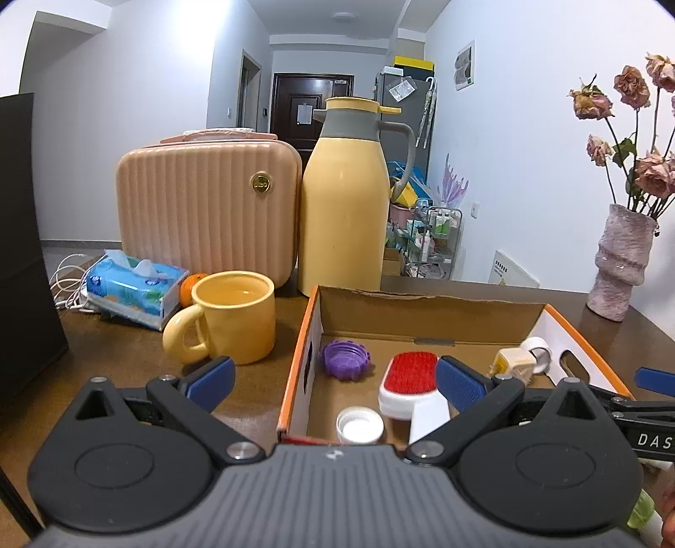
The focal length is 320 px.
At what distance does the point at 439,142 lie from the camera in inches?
97.62

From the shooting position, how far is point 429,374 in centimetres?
25.8

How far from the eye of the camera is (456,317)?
1.281ft

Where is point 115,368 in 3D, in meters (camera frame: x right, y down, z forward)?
(-0.259, 0.103, 0.294)

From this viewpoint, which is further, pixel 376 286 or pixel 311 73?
pixel 311 73

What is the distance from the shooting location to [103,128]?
217.8cm

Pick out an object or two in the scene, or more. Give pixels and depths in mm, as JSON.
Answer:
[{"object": "yellow thermos jug", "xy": [343, 207], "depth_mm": 439}, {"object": "pink case", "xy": [206, 210], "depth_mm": 430}]

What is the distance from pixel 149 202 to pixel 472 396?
19.36 inches

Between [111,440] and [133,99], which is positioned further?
[133,99]

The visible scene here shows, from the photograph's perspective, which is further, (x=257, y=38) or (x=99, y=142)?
(x=257, y=38)

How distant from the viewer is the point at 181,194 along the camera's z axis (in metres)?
0.417

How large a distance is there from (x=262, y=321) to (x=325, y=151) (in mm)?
256

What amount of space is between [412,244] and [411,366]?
6.853 feet

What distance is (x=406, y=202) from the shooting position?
2.498 m

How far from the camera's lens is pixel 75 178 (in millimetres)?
2357

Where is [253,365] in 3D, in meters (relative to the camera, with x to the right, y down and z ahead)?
(-0.094, 0.095, 0.339)

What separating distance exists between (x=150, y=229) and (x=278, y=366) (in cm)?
30.5

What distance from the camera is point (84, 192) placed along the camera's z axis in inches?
95.53
